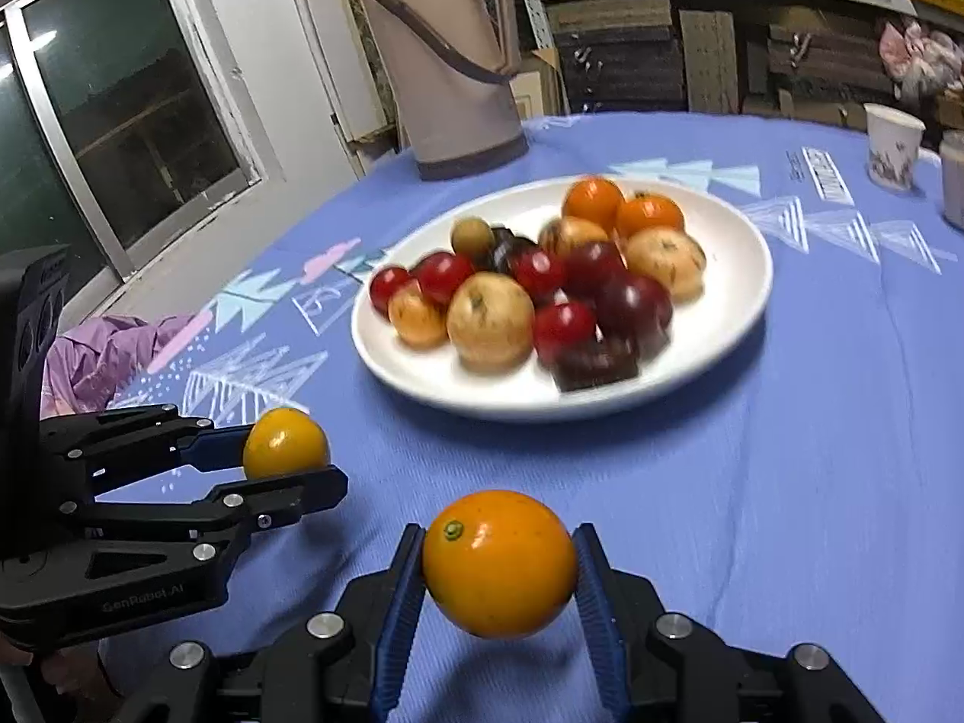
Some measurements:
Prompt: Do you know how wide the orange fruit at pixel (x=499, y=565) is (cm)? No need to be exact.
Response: 4 cm

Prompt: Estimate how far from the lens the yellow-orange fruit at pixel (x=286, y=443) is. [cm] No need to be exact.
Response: 17 cm

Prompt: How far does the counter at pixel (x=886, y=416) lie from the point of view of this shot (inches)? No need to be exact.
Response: 7 in

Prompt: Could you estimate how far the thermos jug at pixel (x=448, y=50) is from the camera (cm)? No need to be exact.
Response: 41 cm

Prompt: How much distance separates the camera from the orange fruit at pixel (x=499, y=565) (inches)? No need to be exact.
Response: 4 in

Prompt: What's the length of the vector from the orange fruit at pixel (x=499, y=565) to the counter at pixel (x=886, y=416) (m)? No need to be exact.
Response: 0.21 m

